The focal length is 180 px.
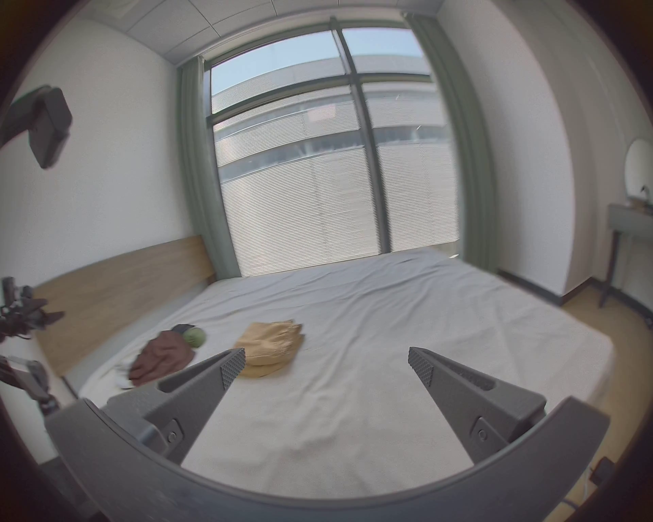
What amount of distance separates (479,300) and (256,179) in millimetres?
1771

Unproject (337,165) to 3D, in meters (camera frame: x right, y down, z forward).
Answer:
(0.105, -0.829, 1.415)

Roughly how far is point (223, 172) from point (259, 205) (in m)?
0.53

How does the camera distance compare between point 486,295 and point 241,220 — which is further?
point 241,220

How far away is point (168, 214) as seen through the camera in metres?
1.14

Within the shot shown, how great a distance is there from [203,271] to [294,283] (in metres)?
0.92

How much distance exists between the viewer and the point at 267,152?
1394 millimetres

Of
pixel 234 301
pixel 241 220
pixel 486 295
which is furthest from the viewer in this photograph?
pixel 241 220

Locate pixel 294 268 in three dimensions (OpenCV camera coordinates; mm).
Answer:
(-295, 74, 1645)

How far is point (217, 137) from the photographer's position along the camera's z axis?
1.37m

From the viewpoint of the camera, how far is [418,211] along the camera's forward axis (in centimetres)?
139.1

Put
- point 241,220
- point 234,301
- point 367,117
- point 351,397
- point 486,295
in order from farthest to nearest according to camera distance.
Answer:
point 241,220 → point 367,117 → point 234,301 → point 486,295 → point 351,397

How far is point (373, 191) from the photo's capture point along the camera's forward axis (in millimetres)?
1421

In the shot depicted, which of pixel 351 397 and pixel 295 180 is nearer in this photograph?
pixel 351 397

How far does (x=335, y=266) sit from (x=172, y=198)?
1.54m

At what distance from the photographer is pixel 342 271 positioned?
1224 mm

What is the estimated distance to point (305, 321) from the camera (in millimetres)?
698

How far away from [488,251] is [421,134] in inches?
48.18

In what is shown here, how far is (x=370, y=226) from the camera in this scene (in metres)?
1.54

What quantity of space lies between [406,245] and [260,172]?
1466 mm

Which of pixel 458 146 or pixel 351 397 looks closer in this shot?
pixel 351 397

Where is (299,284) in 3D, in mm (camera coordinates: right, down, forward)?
(-166, 150, 1118)

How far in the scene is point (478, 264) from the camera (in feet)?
4.34
